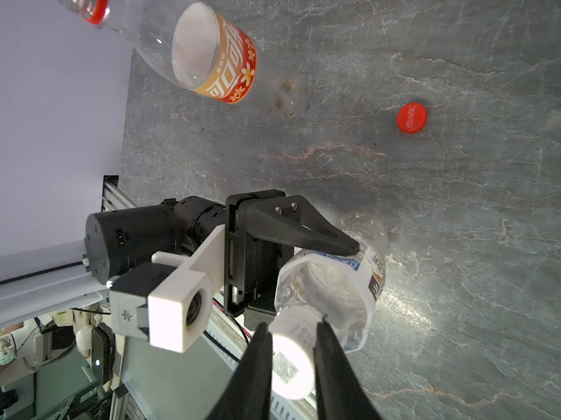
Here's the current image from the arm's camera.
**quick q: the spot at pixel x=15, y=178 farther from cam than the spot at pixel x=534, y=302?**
Yes.

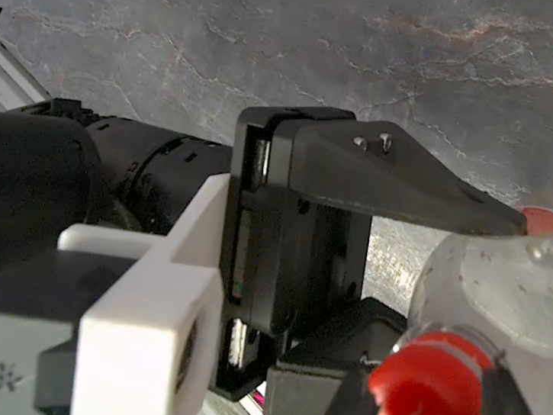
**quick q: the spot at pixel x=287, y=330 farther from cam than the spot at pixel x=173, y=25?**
No.

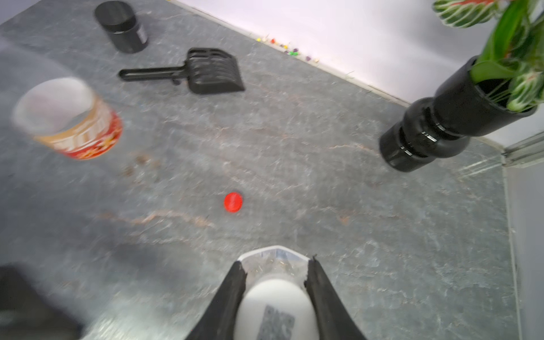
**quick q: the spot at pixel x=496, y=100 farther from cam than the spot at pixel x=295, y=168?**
No.

